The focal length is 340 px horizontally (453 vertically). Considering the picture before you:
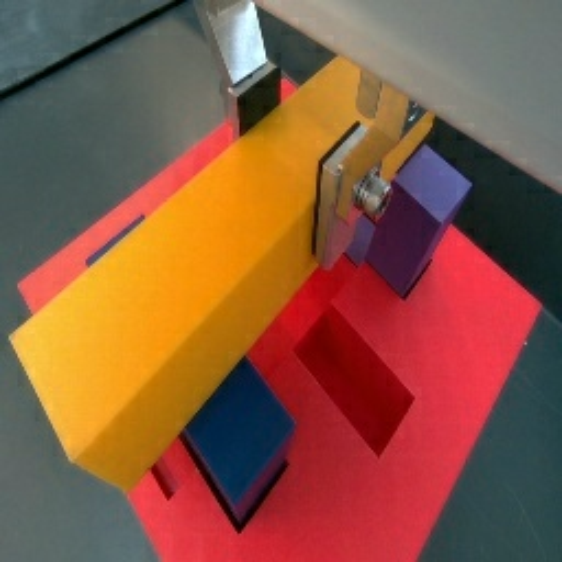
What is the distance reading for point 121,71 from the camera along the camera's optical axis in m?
0.369

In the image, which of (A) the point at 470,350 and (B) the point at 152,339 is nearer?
(B) the point at 152,339

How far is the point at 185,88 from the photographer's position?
0.362 m

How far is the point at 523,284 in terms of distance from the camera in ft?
0.919

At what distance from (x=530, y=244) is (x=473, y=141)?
75 millimetres

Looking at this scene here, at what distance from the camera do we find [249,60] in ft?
0.412

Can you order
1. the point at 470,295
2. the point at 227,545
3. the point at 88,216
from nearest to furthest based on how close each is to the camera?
the point at 227,545 < the point at 470,295 < the point at 88,216

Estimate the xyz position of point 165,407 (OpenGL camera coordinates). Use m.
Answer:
(-0.032, -0.028, -0.100)

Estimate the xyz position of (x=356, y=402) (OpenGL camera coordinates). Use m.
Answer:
(0.055, -0.061, -0.228)

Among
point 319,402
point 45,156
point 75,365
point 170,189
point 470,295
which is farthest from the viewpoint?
point 45,156

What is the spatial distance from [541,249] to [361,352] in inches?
6.57

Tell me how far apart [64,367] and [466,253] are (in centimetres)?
23.0

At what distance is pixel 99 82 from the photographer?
361 millimetres

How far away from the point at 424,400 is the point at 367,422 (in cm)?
4.8

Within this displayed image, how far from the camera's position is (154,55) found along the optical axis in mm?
382

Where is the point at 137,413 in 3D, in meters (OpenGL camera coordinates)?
(-0.036, -0.026, -0.090)

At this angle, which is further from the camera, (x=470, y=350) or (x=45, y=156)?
(x=45, y=156)

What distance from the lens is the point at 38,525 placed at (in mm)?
200

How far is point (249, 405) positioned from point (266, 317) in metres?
0.025

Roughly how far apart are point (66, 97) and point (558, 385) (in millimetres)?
479

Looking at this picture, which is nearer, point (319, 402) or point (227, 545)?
point (227, 545)

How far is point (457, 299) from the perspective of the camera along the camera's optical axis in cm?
21.2

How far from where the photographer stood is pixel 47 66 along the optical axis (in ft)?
1.178
